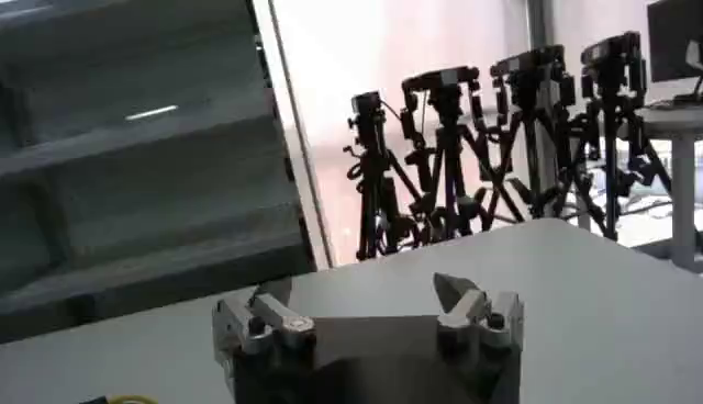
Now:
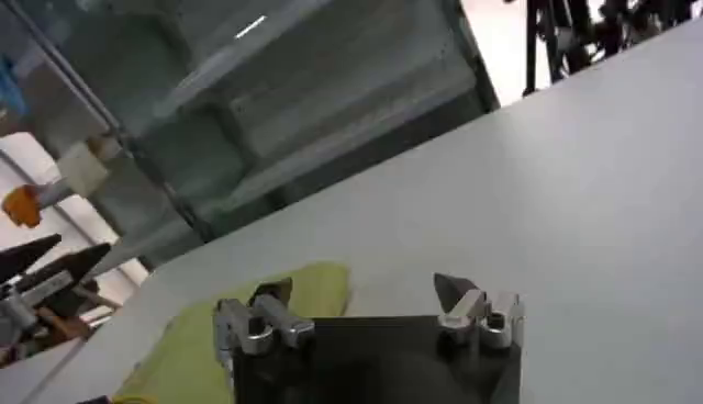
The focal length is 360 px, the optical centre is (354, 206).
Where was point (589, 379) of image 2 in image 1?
out of view
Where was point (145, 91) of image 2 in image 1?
out of view
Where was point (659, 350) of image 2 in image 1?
out of view
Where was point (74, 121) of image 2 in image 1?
out of view
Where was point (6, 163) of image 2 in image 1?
out of view
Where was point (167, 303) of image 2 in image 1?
out of view
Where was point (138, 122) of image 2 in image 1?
out of view
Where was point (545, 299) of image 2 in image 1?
out of view
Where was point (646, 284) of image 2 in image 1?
out of view
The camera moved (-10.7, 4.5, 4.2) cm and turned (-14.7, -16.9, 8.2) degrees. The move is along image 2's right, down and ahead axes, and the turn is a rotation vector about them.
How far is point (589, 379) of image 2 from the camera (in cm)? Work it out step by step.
Same point in image 1: out of view, so can't triangulate
Depth by eye ≈ 18.9 cm
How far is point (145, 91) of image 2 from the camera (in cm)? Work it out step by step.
Same point in image 1: out of view, so can't triangulate
Depth by eye ≈ 121.6 cm
